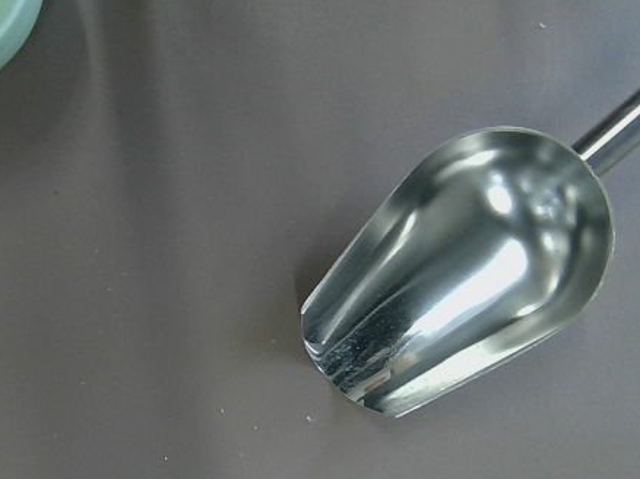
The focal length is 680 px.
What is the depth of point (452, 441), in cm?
33.6
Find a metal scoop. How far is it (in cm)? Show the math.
Pixel: (485, 250)
Endpoints: (496, 129), (589, 299)
Span in the image = √((589 - 496)² + (299 - 129)²) = 194 px
Physical span ≈ 8.5 cm
Distance from the camera = focal length × physical span / span in the image = 680 × 8.5 / 194 = 29.8 cm
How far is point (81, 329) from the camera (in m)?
0.339
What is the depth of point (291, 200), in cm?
33.3
